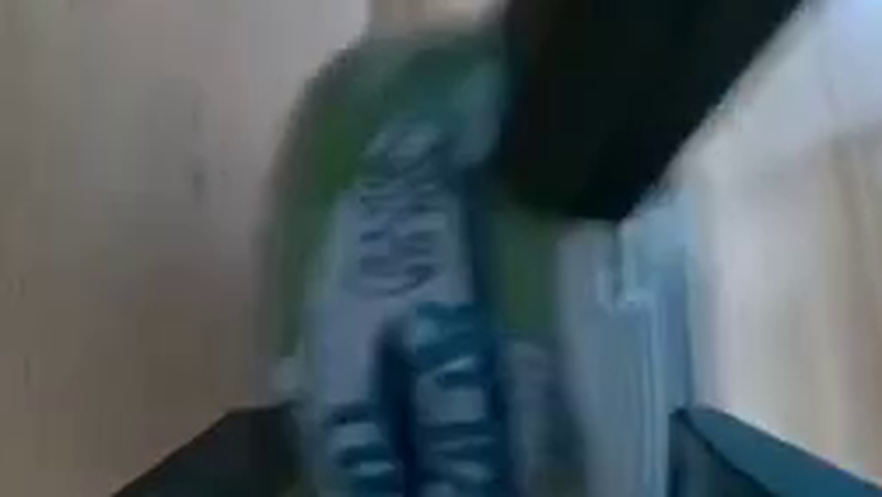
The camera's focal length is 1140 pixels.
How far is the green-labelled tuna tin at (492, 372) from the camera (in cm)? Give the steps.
Actual size ≈ 4.0 cm
Endpoints: (274, 372), (691, 372)
Size in pixels = 691 − 274 = 417 px
Distance = focal length × actual size / size in pixels = 1140 × 4.0 / 417 = 10.9 cm
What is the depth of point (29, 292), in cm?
15.6
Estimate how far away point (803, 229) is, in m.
0.28
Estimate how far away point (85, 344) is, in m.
0.16
